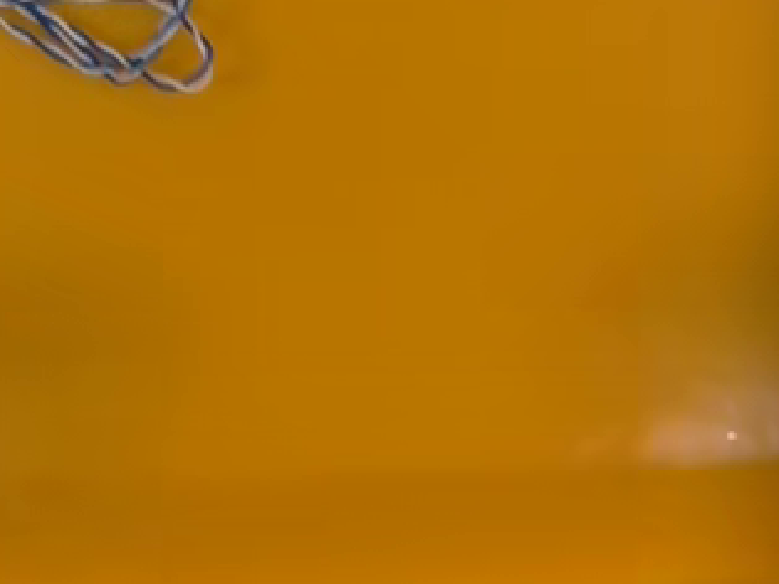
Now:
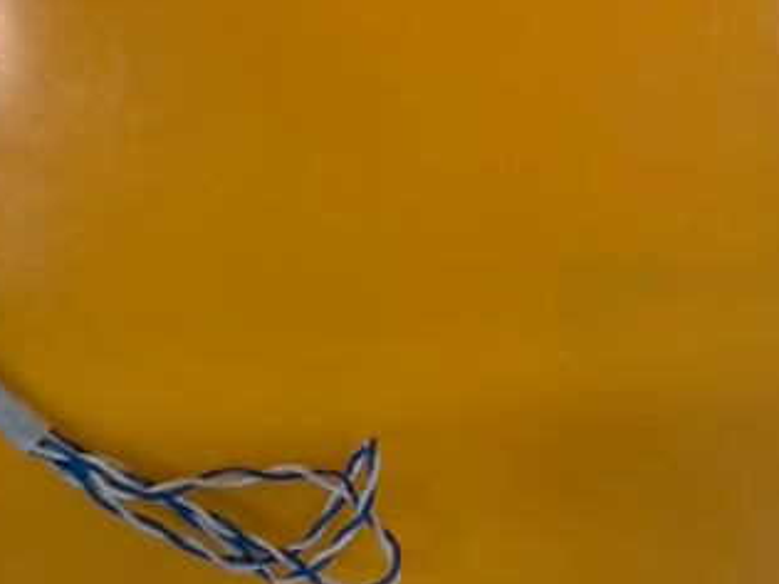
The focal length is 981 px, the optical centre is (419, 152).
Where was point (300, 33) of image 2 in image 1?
out of view
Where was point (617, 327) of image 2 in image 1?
out of view
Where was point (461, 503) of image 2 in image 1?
[267, 28]
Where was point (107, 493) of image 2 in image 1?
out of view
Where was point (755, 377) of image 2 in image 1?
out of view
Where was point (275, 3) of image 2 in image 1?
out of view
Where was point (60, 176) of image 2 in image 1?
out of view
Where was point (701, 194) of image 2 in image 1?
out of view
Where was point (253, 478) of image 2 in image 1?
out of view
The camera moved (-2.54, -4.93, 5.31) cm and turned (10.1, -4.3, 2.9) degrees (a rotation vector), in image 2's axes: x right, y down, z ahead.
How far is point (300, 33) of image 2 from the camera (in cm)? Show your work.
Same point in image 1: out of view, so can't triangulate
Depth ≈ 16.2 cm
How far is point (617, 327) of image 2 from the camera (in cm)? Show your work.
Same point in image 1: out of view, so can't triangulate
Depth ≈ 16.8 cm
